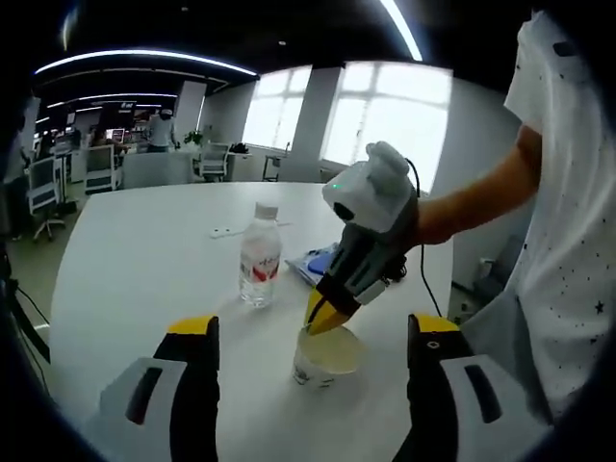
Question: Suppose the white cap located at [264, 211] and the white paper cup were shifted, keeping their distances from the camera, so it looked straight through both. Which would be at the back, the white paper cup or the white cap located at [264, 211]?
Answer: The white cap.

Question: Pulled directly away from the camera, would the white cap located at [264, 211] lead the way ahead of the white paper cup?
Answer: Yes.

